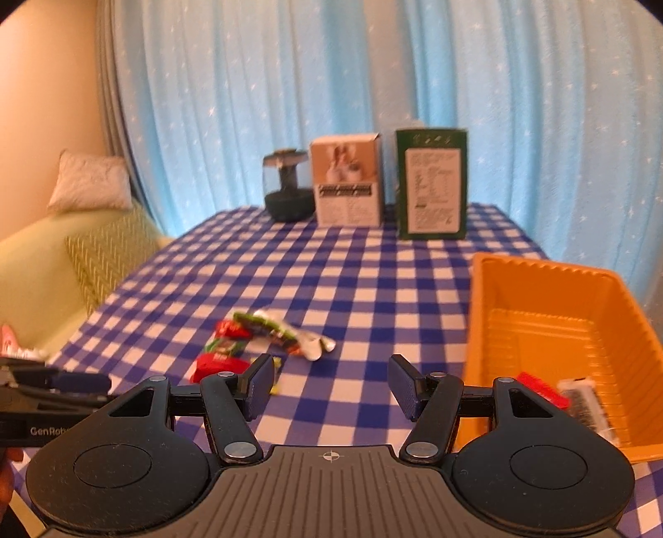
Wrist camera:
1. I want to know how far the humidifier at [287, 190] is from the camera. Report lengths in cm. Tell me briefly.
Roughly 69.6cm.
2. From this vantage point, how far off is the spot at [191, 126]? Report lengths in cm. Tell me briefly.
About 104.9cm.
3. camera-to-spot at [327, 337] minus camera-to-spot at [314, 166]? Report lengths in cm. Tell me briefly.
-24.6cm, approximately.
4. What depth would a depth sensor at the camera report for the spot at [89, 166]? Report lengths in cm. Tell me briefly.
Roughly 106.3cm.
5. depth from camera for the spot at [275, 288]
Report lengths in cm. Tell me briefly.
44.9cm, roughly.
